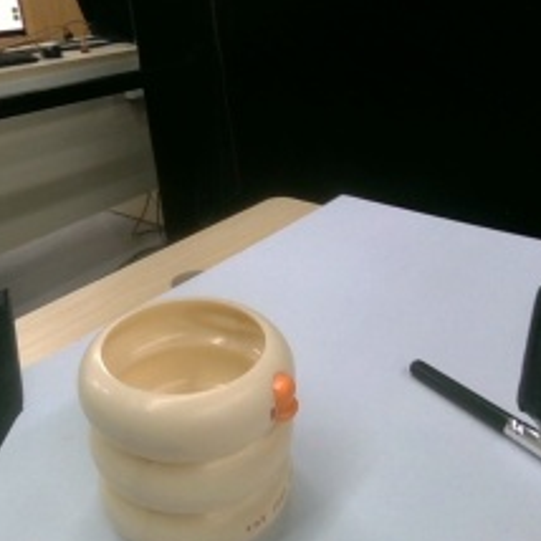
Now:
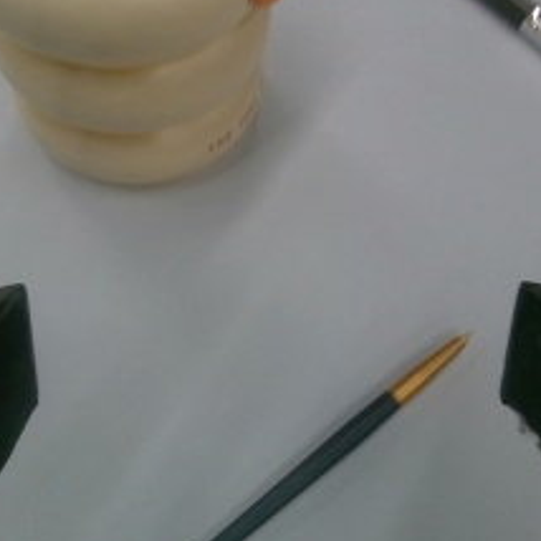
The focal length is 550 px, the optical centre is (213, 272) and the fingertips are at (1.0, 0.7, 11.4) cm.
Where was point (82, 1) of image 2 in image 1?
[159, 417]
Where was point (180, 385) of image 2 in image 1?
out of view
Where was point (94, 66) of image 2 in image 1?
[162, 461]
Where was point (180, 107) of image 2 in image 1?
[224, 493]
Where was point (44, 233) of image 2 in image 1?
out of view
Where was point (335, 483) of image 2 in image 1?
out of view
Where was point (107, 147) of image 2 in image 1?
[166, 524]
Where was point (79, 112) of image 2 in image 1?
[147, 495]
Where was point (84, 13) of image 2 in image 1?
[159, 425]
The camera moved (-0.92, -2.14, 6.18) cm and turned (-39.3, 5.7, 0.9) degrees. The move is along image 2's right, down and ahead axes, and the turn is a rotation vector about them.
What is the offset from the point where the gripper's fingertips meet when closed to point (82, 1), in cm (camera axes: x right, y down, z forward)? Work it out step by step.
Same point in image 1: (159, 417)
Lens distortion: small, but the shift is too small to rely on once the turn is undone
Depth ≈ 14.3 cm
Right of the camera = (x - centre x) · depth / focal length = (82 - 213) · 14.3 / 550 = -3.4 cm
Down from the camera = (y - centre y) · depth / focal length = (1 - 272) · 14.3 / 550 = -7.0 cm
From the fingertips = (right, down, depth) - fingertips = (-3.4, -7.0, 14.3) - (1.0, 0.7, 11.4) = (-4.4, -7.7, 2.9) cm
If I closed now, would that point be between the fingertips? no
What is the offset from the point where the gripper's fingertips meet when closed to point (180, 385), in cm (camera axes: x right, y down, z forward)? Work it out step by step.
Same point in image 1: out of view, so can't triangulate
Depth ≈ 19.6 cm
Right of the camera = (x - centre x) · depth / focal length = (180 - 213) · 19.6 / 550 = -1.2 cm
Down from the camera = (y - centre y) · depth / focal length = (385 - 272) · 19.6 / 550 = 4.0 cm
From the fingertips = (right, down, depth) - fingertips = (-1.2, 4.0, 19.6) - (1.0, 0.7, 11.4) = (-2.2, 3.3, 8.2) cm
If I closed now, would that point be between the fingertips? no
